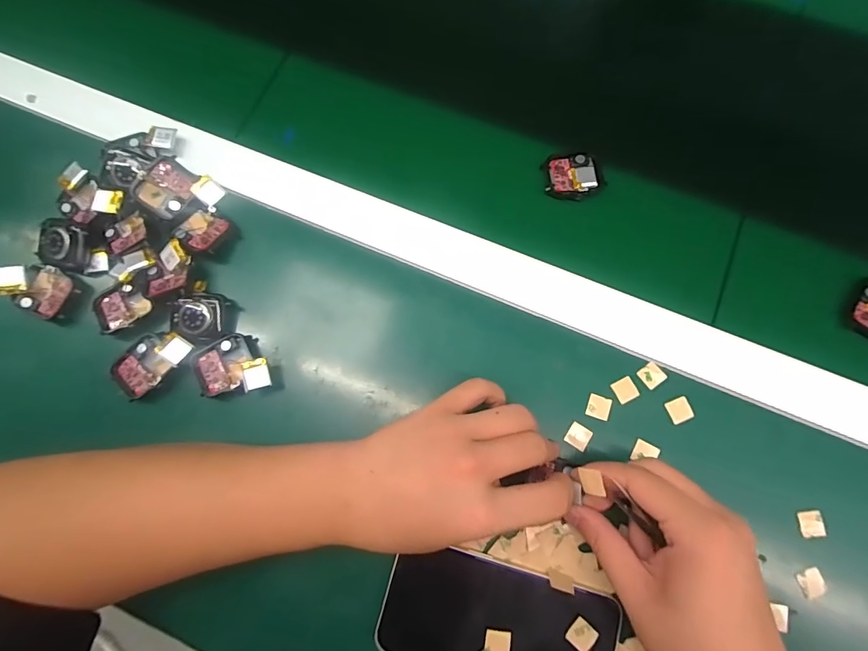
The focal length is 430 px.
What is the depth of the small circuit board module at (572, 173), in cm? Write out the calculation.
Endpoints: (545, 176), (603, 176)
Real size ≈ 4.6 cm
Size in pixels = 603 - 545 = 58 px
Distance = focal length * real size / size in pixels = 430 * 4.6 / 58 = 34.1 cm
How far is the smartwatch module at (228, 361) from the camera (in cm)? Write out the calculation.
Endpoints: (196, 376), (266, 358)
Real size ≈ 5.2 cm
Size in pixels = sqrt((266 - 196)^2 + (376 - 358)^2) = 72 px
Distance = focal length * real size / size in pixels = 430 * 5.2 / 72 = 31.1 cm
